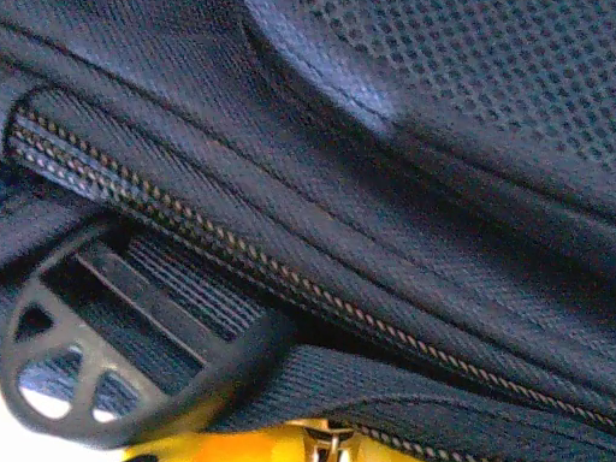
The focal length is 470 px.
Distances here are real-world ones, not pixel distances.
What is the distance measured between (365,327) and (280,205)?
2.3 centimetres

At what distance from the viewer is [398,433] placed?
6.4 centimetres

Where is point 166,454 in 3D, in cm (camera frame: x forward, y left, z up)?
(6.5, 1.9, -3.1)

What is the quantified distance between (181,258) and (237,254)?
1.1 cm

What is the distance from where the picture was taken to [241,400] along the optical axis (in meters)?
0.067

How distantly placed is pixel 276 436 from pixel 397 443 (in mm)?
18

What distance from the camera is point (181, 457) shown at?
0.064 metres

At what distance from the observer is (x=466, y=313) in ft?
0.230

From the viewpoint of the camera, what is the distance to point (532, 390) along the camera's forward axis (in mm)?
70

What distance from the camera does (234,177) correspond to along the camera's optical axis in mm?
72

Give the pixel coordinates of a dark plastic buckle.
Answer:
(88, 369)

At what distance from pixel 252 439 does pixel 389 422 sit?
2.1 centimetres

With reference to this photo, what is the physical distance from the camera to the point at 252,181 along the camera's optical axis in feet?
0.237

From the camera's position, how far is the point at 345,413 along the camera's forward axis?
2.55 inches

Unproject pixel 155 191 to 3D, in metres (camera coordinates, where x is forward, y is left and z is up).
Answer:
(0.070, 0.022, 0.006)

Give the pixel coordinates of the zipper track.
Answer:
(244, 264)
